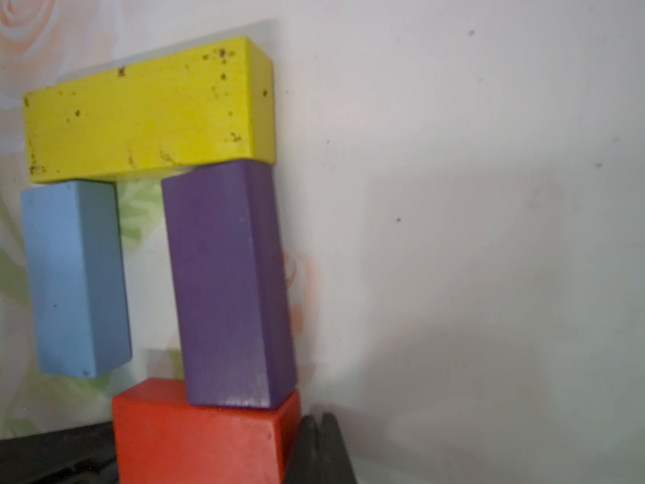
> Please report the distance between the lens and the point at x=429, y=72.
8.3 centimetres
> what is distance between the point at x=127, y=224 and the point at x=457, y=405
11.9 centimetres
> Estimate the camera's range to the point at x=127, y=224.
12.0 centimetres
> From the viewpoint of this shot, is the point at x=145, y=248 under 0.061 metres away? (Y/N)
N
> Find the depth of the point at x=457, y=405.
8.7 centimetres
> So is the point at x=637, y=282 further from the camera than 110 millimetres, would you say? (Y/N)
N
